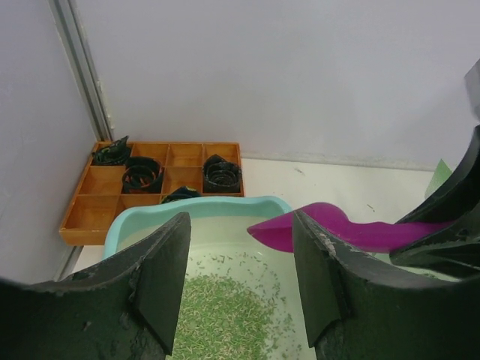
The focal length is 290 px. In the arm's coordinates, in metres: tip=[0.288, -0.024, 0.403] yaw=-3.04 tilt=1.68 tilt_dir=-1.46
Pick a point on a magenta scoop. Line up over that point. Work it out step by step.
Magenta scoop: at (377, 236)
Going straight down, the gripper lands: below the image
Error right in the image ≈ 0.120 m
Error up in the image ≈ 0.048 m
Image right, in the arm's axes = (cos(yaw), sin(yaw)) = (cos(-3.04), sin(-3.04)) = (-0.995, -0.101)
Image up, in the arm's axes = (-sin(yaw), cos(yaw)) = (0.101, -0.995)
Move = error right × image right + error up × image up = 0.120 × (-0.995, -0.101) + 0.048 × (0.101, -0.995) = (-0.115, -0.060) m
New position = tip + move = (0.288, -0.024) + (-0.115, -0.060) = (0.173, -0.084) m
Length of the move = √((-0.115)² + (-0.060)²) = 0.130 m
Lined up before moving (within 0.02 m)? 0.130 ≥ 0.02, so no
